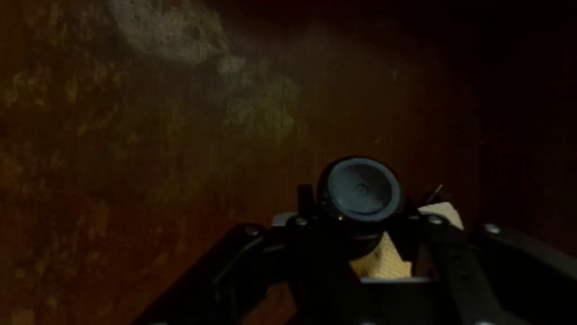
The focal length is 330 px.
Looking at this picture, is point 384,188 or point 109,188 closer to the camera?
point 384,188

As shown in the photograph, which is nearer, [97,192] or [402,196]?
[402,196]

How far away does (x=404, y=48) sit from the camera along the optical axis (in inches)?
13.39

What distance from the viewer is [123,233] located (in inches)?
8.07

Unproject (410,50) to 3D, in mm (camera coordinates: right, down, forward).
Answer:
(125, -119, 345)

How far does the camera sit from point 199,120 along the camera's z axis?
233 mm

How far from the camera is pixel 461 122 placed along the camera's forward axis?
37.7cm

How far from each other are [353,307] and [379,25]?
312 mm

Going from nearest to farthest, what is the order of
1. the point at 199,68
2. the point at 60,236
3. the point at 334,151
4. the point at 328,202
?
the point at 328,202, the point at 60,236, the point at 199,68, the point at 334,151

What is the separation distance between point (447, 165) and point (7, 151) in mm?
372

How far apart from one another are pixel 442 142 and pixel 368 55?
0.422 feet

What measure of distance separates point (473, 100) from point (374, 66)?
0.509ft

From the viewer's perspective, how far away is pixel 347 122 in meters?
0.297

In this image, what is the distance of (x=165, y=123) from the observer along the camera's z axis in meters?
0.222

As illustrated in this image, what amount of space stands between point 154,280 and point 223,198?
0.069 meters

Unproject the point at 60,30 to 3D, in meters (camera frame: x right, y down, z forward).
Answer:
(-0.137, -0.080, 0.196)

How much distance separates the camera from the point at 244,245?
0.110 metres

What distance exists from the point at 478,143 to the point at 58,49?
41.2cm

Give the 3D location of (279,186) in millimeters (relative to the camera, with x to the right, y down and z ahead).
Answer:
(-9, 17, 259)

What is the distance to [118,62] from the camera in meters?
0.210

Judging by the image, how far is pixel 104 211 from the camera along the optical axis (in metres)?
0.201

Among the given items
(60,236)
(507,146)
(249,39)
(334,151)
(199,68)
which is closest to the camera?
(60,236)

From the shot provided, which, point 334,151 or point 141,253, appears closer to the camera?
point 141,253
